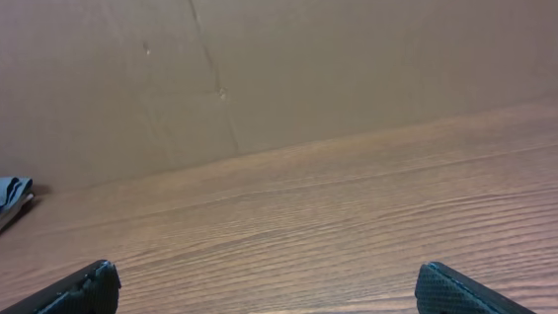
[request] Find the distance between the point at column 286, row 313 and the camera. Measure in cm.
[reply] Close to 29.6 cm.
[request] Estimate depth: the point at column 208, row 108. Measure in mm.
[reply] 600 mm or so.
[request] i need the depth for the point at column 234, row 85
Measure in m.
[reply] That's 0.580 m.
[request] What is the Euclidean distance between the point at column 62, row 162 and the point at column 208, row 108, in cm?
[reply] They're about 33.9 cm apart.
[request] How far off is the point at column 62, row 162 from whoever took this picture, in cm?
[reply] Somewhere near 64.7 cm.
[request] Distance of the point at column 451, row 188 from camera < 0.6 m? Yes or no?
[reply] yes
